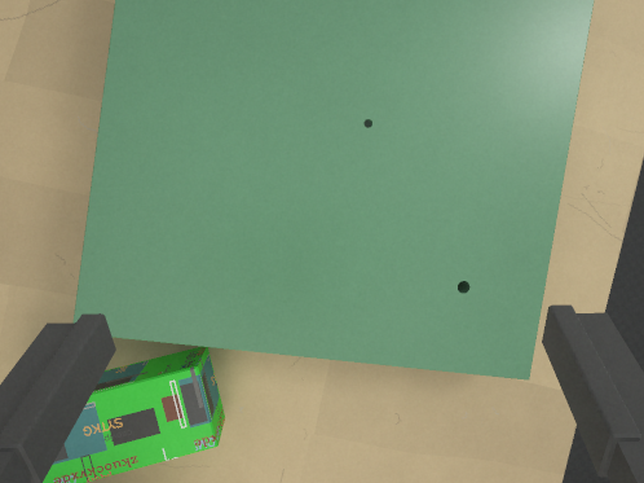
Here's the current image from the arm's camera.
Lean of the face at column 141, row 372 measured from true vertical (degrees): 0°
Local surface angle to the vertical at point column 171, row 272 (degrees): 90°
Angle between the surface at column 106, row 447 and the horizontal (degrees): 0°
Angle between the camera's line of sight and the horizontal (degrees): 81°
